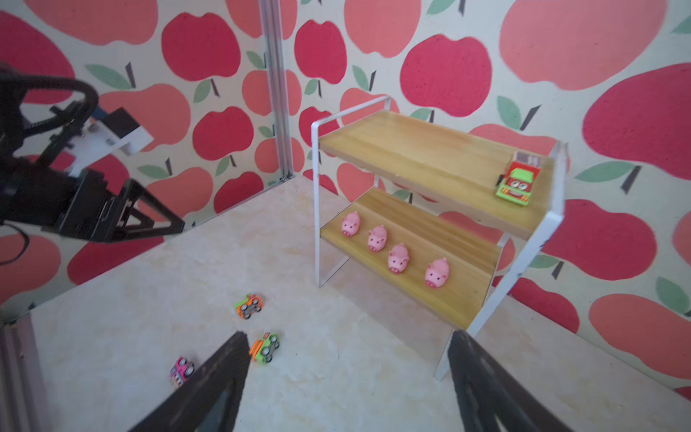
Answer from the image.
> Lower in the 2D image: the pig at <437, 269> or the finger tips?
the finger tips
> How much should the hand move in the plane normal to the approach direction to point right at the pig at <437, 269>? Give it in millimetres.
141 right; 163 down
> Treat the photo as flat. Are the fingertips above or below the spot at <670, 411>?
above
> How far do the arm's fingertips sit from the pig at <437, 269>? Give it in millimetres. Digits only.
314
